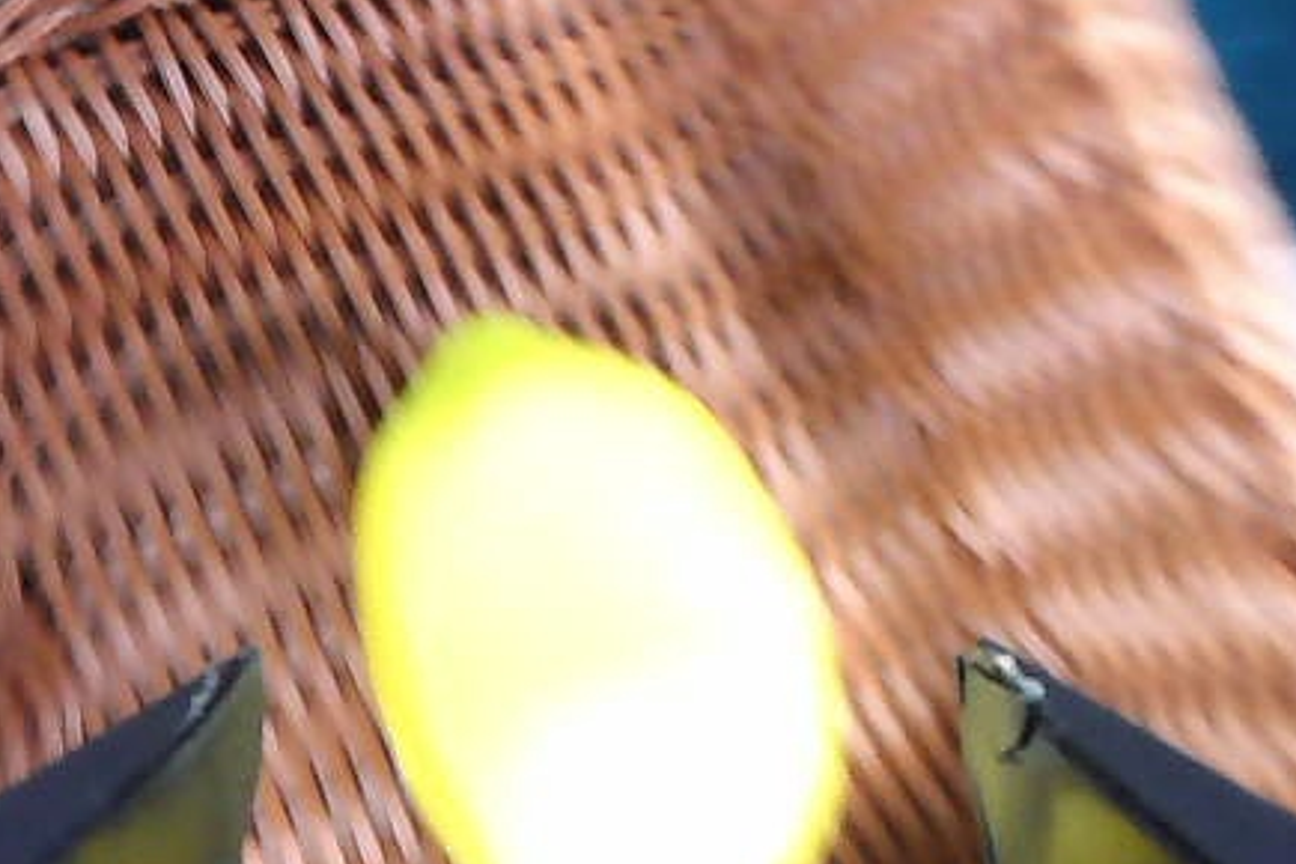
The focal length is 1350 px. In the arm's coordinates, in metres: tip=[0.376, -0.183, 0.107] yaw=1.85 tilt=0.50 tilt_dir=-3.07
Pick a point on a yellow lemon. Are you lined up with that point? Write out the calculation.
Yellow lemon: pixel (606, 659)
Where the gripper would land: (596, 713)
Offset right in the image ~ 0.002 m
Offset up in the image ~ 0.006 m
Image right, in the arm's axes = (cos(yaw), sin(yaw)) = (cos(1.85), sin(1.85)) = (-0.276, 0.961)
Image up, in the arm's axes = (-sin(yaw), cos(yaw)) = (-0.961, -0.276)
Move = offset right * image right + offset up * image up = 0.002 * (-0.276, 0.961) + 0.006 * (-0.961, -0.276) = (-0.006, 0.000) m
Target = tip + move = (0.376, -0.183) + (-0.006, 0.000) = (0.370, -0.183) m
Length of the move = sqrt((-0.006)**2 + 0.000**2) = 0.006 m
Lined up (within 0.02 m)? 0.006 < 0.02, so yes
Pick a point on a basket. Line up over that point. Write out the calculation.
Basket: pixel (236, 150)
Where the gripper would land: (596, 713)
Offset right in the image ~ -0.050 m
Offset up in the image ~ 0.082 m
Image right, in the arm's axes = (cos(yaw), sin(yaw)) = (cos(1.85), sin(1.85)) = (-0.276, 0.961)
Image up, in the arm's axes = (-sin(yaw), cos(yaw)) = (-0.961, -0.276)
Move = offset right * image right + offset up * image up = -0.050 * (-0.276, 0.961) + 0.082 * (-0.961, -0.276) = (-0.065, -0.071) m
Target = tip + move = (0.376, -0.183) + (-0.065, -0.071) = (0.311, -0.254) m
Length of the move = sqrt((-0.065)**2 + (-0.071)**2) = 0.096 m
Lined up before moving (within 0.02 m)? 0.096 >= 0.02, so no
